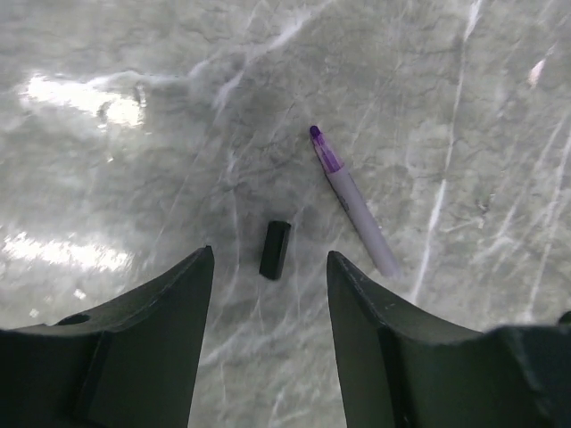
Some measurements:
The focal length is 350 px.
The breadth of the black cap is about 1.2 cm.
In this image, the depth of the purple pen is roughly 18.8 cm.
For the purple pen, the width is 1.1 cm.
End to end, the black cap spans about 3.3 cm.
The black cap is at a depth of 18.6 cm.
